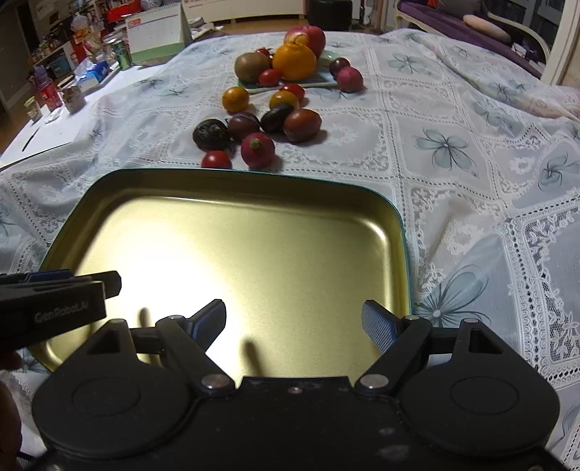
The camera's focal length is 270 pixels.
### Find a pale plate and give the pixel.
(322, 81)

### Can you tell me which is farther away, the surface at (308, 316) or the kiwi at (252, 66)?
the kiwi at (252, 66)

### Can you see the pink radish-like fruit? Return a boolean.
true

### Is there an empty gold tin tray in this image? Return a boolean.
true

